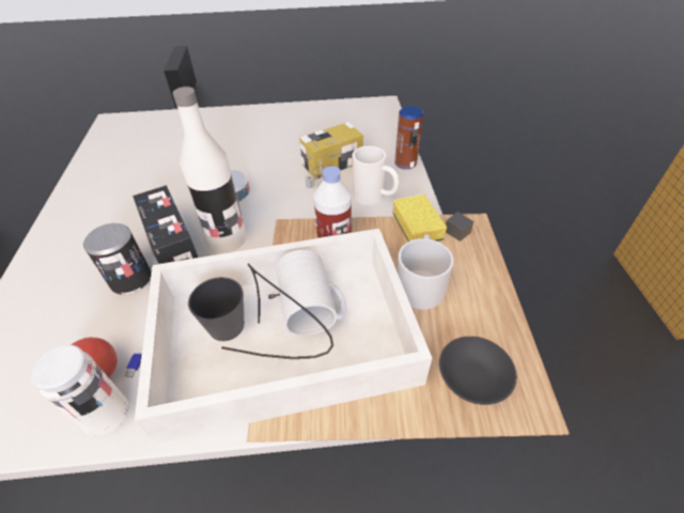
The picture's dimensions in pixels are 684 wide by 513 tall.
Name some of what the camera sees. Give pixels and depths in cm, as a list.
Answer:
- mug [307, 291]: 63.5 cm
- jar [80, 389]: 50.6 cm
- box [329, 149]: 93.7 cm

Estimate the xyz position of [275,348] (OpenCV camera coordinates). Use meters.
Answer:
(-0.104, 0.144, 0.668)

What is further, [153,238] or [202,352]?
[153,238]

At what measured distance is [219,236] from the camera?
2.590 ft

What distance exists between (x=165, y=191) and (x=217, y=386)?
0.384m

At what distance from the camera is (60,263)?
0.809m

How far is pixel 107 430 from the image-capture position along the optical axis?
576mm

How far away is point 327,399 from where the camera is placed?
1.940ft

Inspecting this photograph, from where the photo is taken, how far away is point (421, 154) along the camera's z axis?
255.6 cm

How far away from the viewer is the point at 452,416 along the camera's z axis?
0.593 m

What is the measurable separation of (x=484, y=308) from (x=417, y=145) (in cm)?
41.3

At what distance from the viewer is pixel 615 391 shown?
151.8 centimetres

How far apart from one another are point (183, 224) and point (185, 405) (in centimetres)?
32.3

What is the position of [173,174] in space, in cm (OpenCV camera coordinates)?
(-39.1, -19.0, 99.7)

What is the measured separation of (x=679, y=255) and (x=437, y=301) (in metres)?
1.426

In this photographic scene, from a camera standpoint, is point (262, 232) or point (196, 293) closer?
point (196, 293)

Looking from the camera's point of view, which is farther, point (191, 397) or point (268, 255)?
point (268, 255)

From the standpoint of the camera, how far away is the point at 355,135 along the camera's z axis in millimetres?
961
